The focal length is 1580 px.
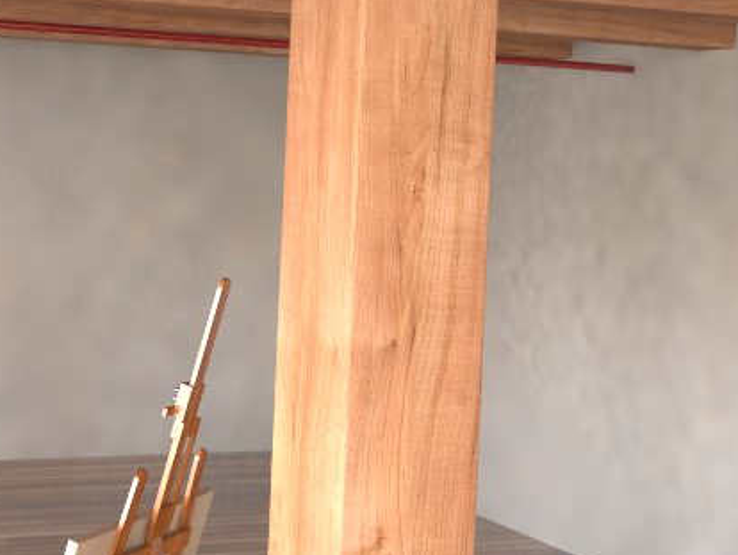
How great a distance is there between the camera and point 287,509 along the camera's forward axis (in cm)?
311

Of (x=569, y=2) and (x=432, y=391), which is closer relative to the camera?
(x=432, y=391)

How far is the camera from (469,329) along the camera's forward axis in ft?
9.94

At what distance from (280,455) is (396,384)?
322 mm

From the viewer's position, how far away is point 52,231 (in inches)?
472

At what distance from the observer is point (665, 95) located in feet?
31.3

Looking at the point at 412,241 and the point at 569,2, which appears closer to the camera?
the point at 412,241

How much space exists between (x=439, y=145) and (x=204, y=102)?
9738 mm

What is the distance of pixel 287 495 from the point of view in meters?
3.11

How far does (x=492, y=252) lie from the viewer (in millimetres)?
11084

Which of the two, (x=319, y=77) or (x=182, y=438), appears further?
(x=182, y=438)

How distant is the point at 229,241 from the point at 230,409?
1.36 meters

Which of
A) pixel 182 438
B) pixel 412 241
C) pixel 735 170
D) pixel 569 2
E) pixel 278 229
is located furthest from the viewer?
pixel 278 229

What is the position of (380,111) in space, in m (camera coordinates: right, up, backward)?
(0.02, 0.30, -2.89)

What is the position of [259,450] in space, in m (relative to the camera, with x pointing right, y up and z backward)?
(-0.90, -1.41, -13.06)

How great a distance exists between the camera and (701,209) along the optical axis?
366 inches

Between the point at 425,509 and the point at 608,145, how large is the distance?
23.7 feet

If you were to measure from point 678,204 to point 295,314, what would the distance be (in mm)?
6672

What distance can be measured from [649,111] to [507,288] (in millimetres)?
1817

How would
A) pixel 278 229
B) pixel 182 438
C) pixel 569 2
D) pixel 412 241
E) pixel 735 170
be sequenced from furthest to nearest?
1. pixel 278 229
2. pixel 735 170
3. pixel 569 2
4. pixel 182 438
5. pixel 412 241

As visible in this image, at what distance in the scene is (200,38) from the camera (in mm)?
8348

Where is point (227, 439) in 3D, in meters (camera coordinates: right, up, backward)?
(-1.15, -1.31, -12.90)

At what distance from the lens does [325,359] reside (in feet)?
9.77
